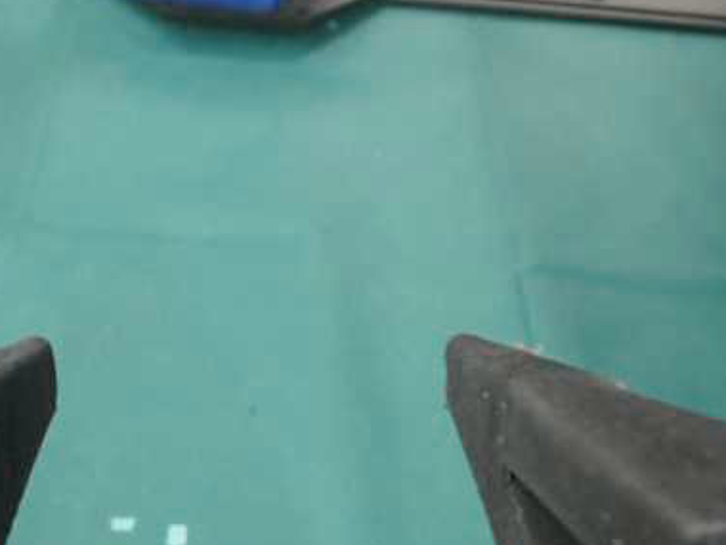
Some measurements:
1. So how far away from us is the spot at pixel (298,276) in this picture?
About 563 millimeters.
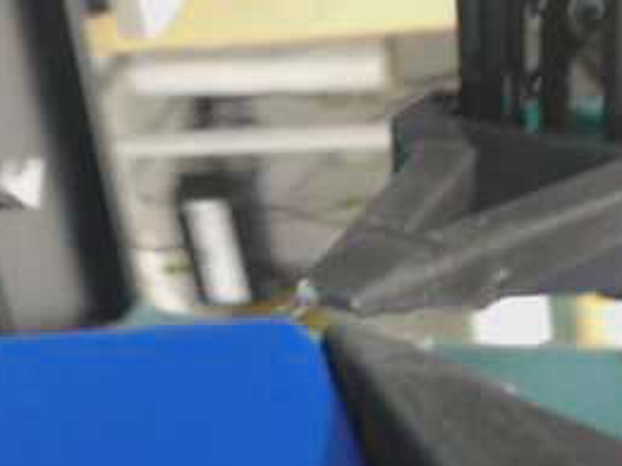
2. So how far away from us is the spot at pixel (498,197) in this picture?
About 310 millimeters.
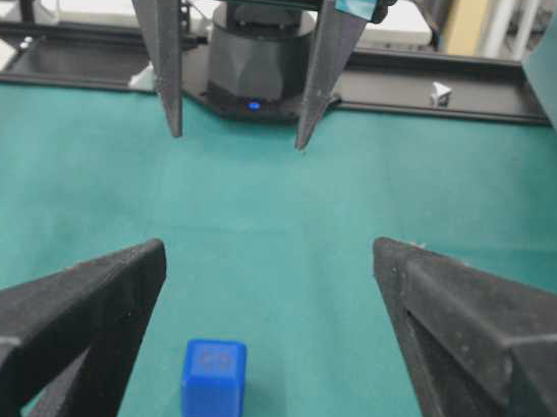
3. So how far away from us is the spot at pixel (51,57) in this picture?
About 820 millimeters.
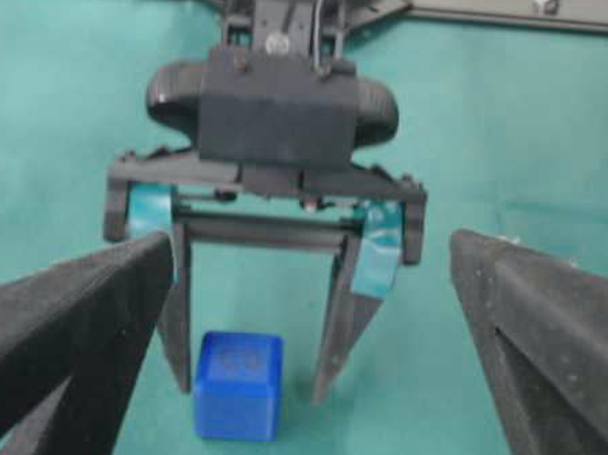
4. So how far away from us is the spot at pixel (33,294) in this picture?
About 114 millimeters.
